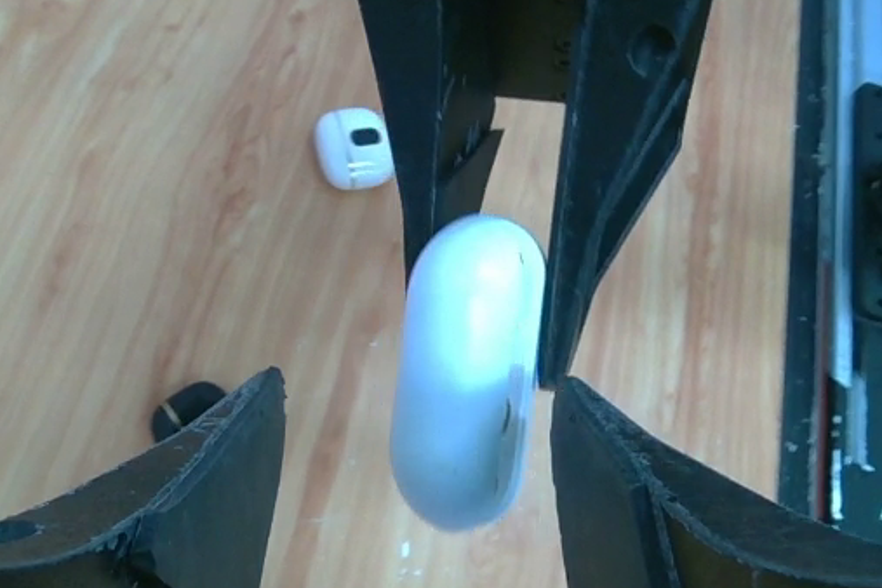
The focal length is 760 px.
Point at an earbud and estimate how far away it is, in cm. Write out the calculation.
Pixel: (474, 293)
Opposite edges: (449, 530), (485, 215)
Span in pixels = sqrt((485 - 449)^2 + (530 - 215)^2) = 317 px
Real span: about 6.6 cm
Distance from the camera = focal length * real span / span in pixels = 760 * 6.6 / 317 = 15.8 cm
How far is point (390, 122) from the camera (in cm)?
16.0
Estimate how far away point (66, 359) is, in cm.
40.7
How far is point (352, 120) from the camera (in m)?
0.466
